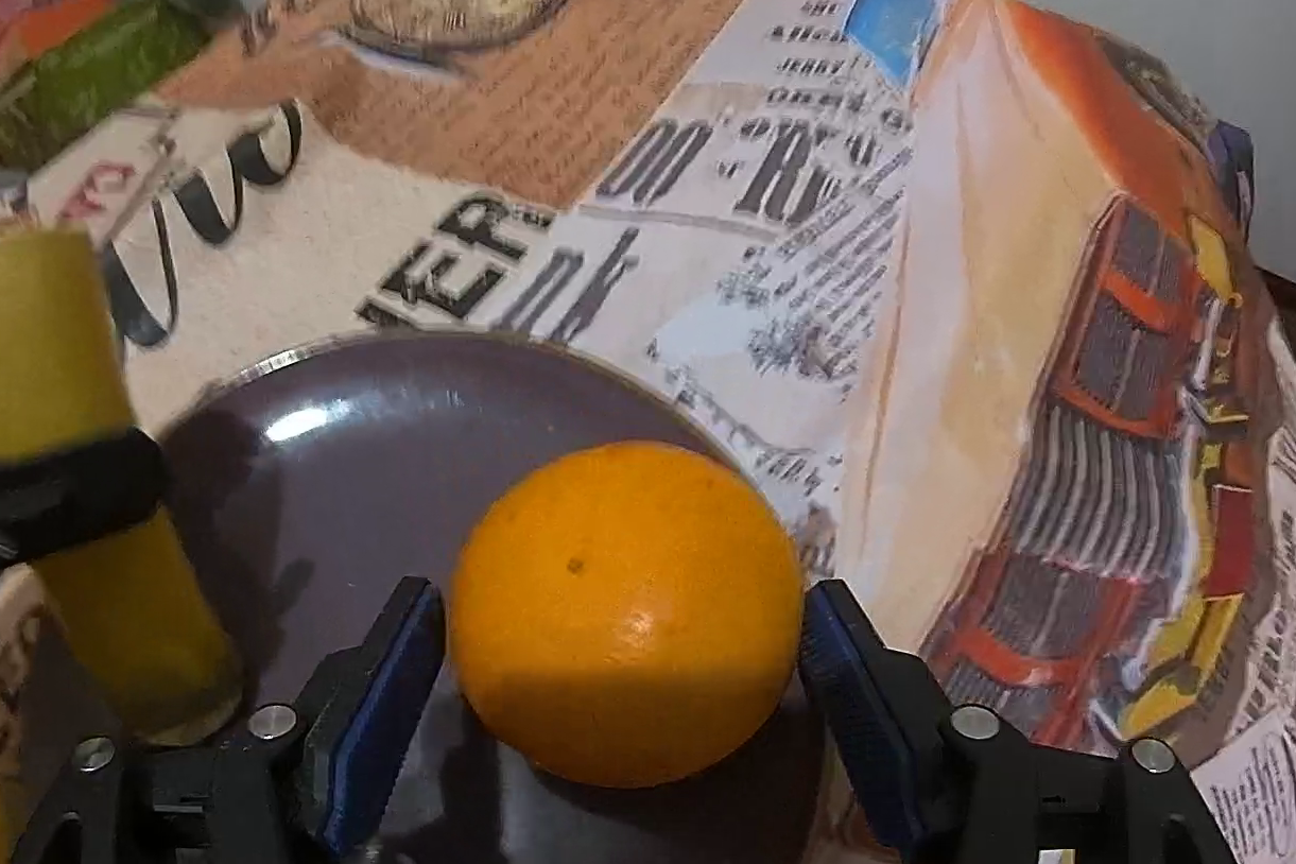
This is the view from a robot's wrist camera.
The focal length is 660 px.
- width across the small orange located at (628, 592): 6.2 cm
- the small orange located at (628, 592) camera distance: 10.0 cm
